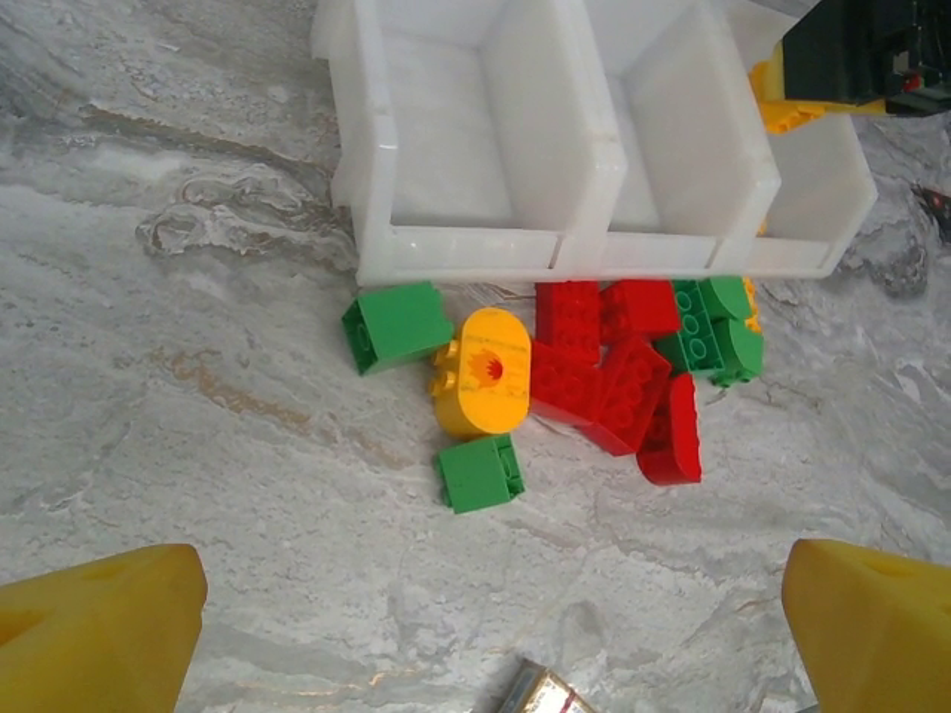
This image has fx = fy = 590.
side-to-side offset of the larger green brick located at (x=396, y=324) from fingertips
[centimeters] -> left by 4.3 cm
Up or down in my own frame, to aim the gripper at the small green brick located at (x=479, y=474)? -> down
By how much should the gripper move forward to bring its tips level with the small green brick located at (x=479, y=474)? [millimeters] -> 155 mm
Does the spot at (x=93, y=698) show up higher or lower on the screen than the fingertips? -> lower
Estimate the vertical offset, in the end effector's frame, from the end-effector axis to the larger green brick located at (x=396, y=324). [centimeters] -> down by 3.0 cm
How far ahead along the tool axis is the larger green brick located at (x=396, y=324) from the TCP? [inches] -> 7.0 in
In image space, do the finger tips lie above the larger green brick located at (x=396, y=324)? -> no
